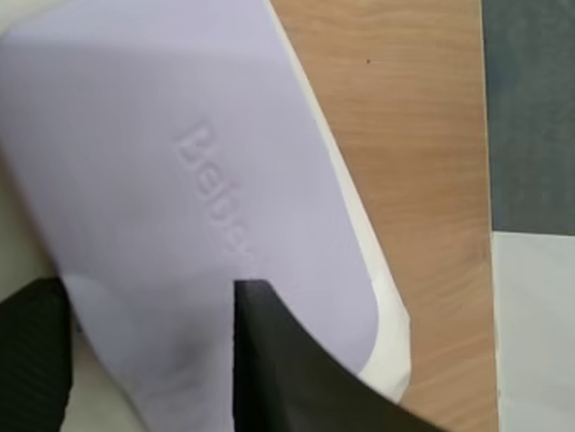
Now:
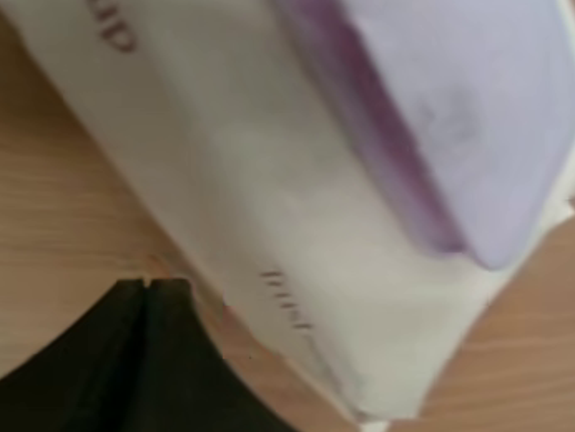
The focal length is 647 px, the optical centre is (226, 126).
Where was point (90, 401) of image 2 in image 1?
on the gripper
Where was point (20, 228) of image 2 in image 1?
out of view
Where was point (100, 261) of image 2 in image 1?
out of view
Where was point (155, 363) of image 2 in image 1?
on the gripper
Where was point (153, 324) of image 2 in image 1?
on the gripper
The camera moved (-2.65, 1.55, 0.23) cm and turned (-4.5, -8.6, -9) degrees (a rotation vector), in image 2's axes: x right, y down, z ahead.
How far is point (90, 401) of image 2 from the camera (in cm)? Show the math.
Same point in image 1: it moves with the camera, so can't triangulate
Estimated depth ≈ 7.0 cm
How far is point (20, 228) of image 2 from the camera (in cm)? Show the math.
Same point in image 1: out of view, so can't triangulate
Estimated depth ≈ 17.8 cm
